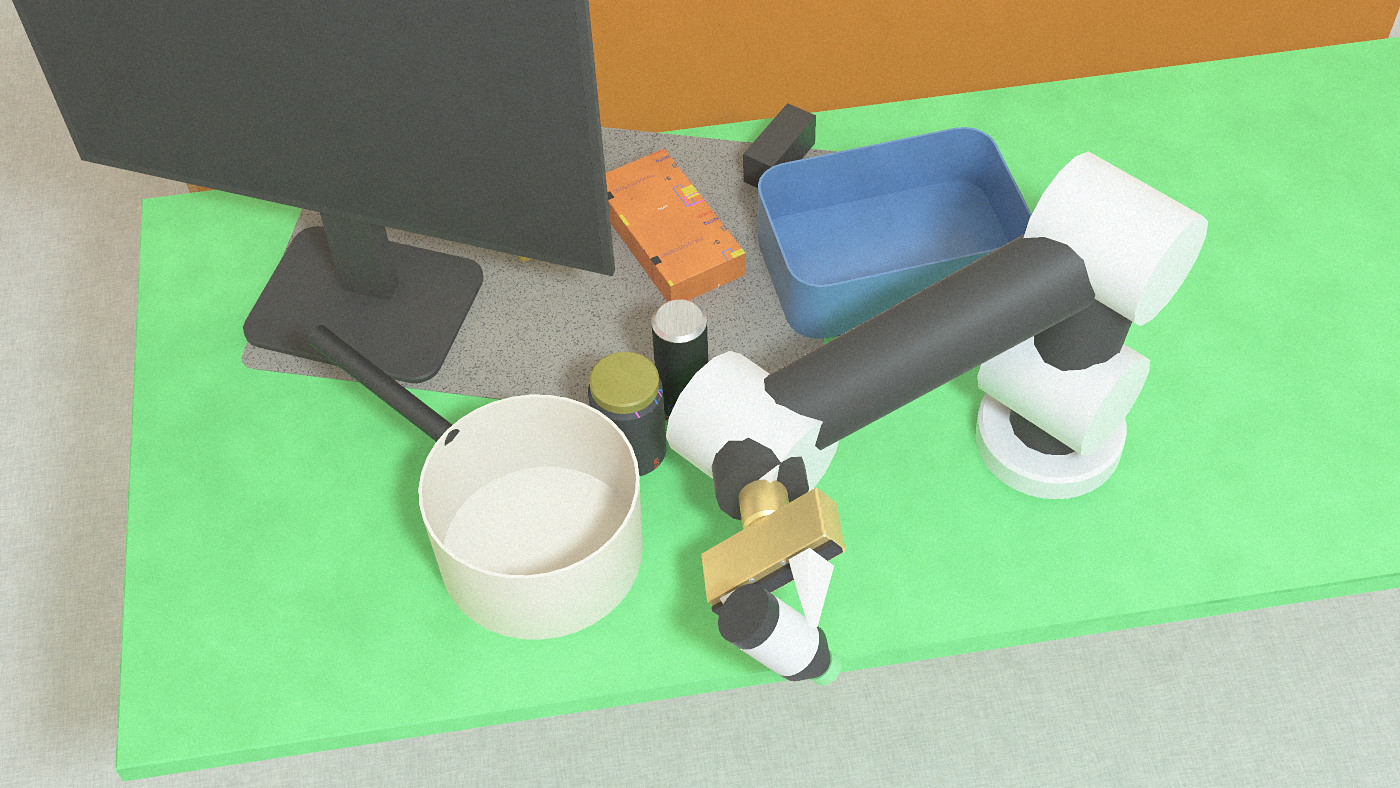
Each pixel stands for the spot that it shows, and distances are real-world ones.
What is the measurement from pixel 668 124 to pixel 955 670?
0.851 m

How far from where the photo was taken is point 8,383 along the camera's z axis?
2.812 m

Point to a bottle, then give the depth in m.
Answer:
(777, 636), 1.434 m

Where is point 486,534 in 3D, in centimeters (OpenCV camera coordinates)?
(-20.5, 13.5, 170.6)

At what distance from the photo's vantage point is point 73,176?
3.081 meters

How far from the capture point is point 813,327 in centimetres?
182.9

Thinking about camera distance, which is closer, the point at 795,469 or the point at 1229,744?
the point at 795,469

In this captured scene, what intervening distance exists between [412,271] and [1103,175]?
0.752 meters

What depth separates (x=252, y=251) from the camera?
6.357 feet

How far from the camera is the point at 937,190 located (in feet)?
6.426

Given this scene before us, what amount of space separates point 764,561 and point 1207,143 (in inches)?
32.37

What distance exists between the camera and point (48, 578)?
2.594 m

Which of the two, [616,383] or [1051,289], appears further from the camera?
[616,383]

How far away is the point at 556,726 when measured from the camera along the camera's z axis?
2.431 meters

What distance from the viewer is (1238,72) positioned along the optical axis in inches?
81.25

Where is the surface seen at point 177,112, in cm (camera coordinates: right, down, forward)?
(-50.4, -27.2, 171.3)

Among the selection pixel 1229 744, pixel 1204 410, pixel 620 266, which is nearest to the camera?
pixel 1204 410

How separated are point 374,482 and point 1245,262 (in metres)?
0.940

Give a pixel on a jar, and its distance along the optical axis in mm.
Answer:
(632, 404), 1650 mm
